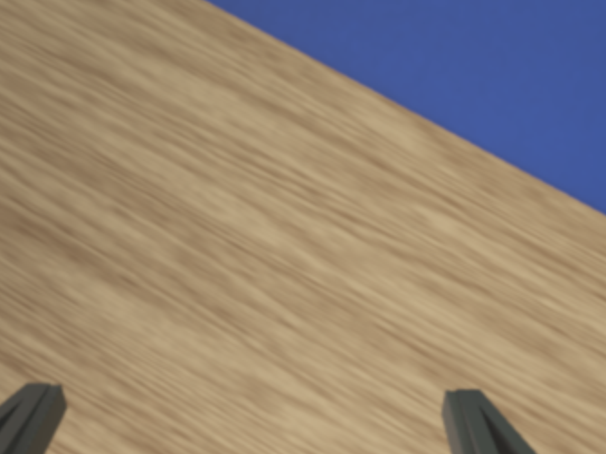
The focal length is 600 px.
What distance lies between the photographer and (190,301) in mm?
221

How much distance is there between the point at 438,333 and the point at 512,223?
47 mm

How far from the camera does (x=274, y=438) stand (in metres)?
0.217

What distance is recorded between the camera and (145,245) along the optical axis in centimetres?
22.4

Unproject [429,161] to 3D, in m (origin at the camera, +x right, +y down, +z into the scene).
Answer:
(0.045, -0.023, 0.215)

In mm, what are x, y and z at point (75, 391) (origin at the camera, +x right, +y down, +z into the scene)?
(-86, 63, 224)

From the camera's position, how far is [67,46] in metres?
0.229

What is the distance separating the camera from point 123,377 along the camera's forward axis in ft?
0.731

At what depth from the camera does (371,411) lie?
0.214 meters

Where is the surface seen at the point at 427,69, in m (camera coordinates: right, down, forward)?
(0.045, -0.056, 0.218)

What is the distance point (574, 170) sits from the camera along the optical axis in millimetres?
212

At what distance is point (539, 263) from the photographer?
0.210 metres

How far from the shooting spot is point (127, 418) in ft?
0.729
